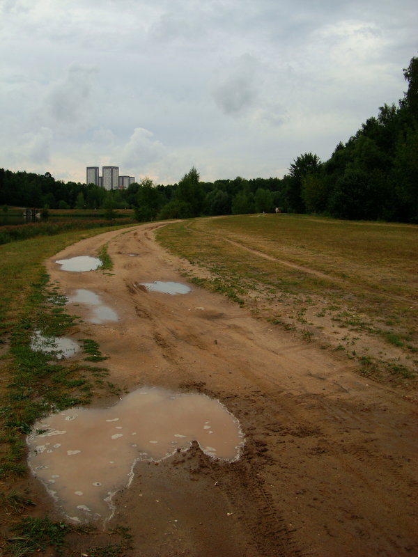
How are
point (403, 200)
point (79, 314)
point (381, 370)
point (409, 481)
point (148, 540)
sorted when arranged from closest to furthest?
point (148, 540) < point (409, 481) < point (381, 370) < point (79, 314) < point (403, 200)

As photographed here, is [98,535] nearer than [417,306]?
Yes

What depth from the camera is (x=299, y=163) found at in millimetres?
74750

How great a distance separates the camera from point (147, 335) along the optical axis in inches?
335

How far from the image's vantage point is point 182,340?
823 cm

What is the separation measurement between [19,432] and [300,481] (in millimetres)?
3061

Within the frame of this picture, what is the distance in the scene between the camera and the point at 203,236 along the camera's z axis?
29.9 m

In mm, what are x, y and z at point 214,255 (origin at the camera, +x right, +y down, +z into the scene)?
(263, -1005, 19516)

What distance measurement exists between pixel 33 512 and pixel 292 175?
75479 millimetres

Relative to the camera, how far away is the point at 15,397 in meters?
5.58

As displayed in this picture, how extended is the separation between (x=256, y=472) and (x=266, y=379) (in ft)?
7.29

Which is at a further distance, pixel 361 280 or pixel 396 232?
pixel 396 232

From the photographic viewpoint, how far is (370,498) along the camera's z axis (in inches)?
153

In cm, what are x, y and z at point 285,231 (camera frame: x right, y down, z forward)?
(586, -361, 3378)

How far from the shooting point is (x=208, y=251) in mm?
20984

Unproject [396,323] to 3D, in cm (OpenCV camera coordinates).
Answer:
(374, 90, 880)

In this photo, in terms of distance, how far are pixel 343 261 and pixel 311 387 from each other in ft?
39.4

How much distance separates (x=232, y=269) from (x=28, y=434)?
1129cm

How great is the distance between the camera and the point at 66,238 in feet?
91.6

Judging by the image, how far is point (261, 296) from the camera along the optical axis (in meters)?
11.4

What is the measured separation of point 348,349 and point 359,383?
1.24m

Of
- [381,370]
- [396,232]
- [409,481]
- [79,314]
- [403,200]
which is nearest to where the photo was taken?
[409,481]

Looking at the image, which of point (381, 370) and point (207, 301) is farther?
point (207, 301)
